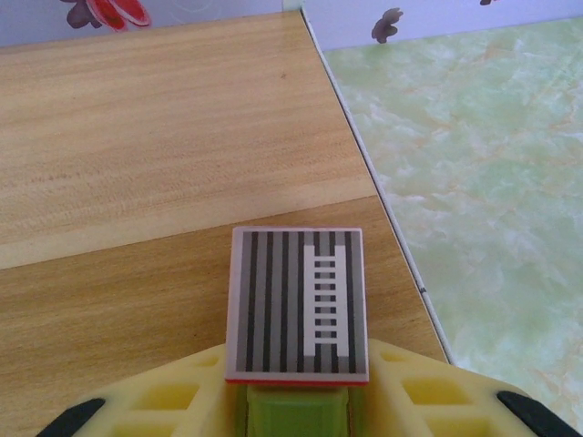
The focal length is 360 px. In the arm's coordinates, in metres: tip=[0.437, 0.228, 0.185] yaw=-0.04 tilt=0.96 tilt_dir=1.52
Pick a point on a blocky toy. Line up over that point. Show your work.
Blocky toy: at (300, 301)
Where the gripper would land: (300, 358)
Offset right in the image ≈ 0.000 m
Offset up in the image ≈ 0.005 m
Image right, in the arm's axes = (cos(yaw), sin(yaw)) = (cos(-0.04), sin(-0.04)) = (0.999, -0.040)
Image up, in the arm's axes = (-sin(yaw), cos(yaw)) = (0.040, 0.999)
Move = offset right * image right + offset up * image up = 0.000 * (0.999, -0.040) + 0.005 * (0.040, 0.999) = (0.000, 0.005) m
New position = tip + move = (0.437, 0.228) + (0.000, 0.005) = (0.437, 0.233) m
Distance to move = sqrt(0.000^2 + 0.005^2) = 0.005 m
Lined up before moving (within 0.02 m)? 0.005 < 0.02, so yes
